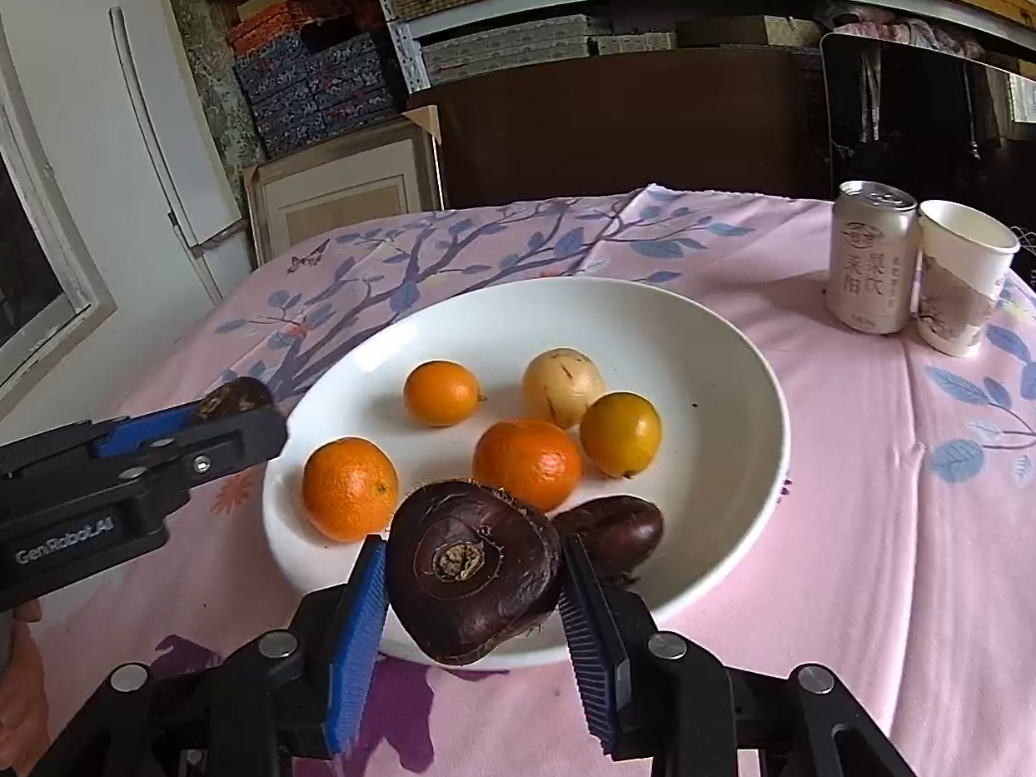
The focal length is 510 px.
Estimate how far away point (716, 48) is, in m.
0.722
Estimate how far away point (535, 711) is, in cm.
16.3
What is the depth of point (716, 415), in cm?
23.4
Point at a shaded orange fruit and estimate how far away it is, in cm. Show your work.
Pixel: (348, 489)
Opposite edges: (305, 507), (395, 470)
Size in the image = √((395 − 305)² + (507 − 470)²) = 97 px
True size ≈ 4.3 cm
Distance from the camera = focal length × true size ÷ size in the image = 510 × 4.3 ÷ 97 = 22.6 cm
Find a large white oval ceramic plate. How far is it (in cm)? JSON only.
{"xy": [714, 477], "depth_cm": 20.8}
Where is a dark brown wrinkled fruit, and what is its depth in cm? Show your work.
Pixel: (473, 560)
Opposite edges: (392, 607), (544, 516)
Size in the image = √((544 − 392)² + (607 − 516)²) = 177 px
True size ≈ 3.9 cm
Distance from the camera = focal length × true size ÷ size in the image = 510 × 3.9 ÷ 177 = 11.2 cm
